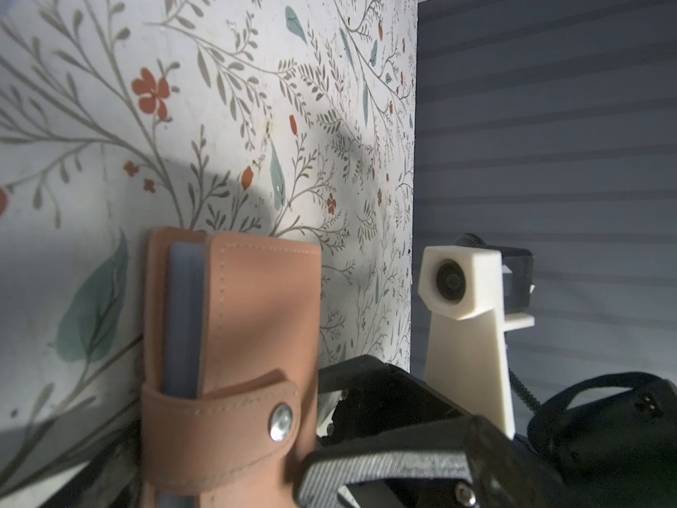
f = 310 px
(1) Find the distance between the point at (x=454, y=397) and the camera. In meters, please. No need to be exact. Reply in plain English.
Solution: The depth of the point at (x=454, y=397) is 0.17 m.
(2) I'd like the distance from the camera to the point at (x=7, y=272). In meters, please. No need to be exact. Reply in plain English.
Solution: Seen from the camera, the point at (x=7, y=272) lies at a depth of 0.06 m.
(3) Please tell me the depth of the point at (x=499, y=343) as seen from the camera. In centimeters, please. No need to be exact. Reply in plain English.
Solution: Along the camera's viewing axis, the point at (x=499, y=343) is 15 cm out.
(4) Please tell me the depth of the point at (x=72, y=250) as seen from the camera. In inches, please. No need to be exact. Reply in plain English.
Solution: Seen from the camera, the point at (x=72, y=250) lies at a depth of 3 in.
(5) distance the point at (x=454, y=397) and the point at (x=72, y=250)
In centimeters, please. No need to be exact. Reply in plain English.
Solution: The segment joining the point at (x=454, y=397) and the point at (x=72, y=250) has a length of 18 cm.
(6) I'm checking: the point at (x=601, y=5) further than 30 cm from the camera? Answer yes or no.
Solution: yes
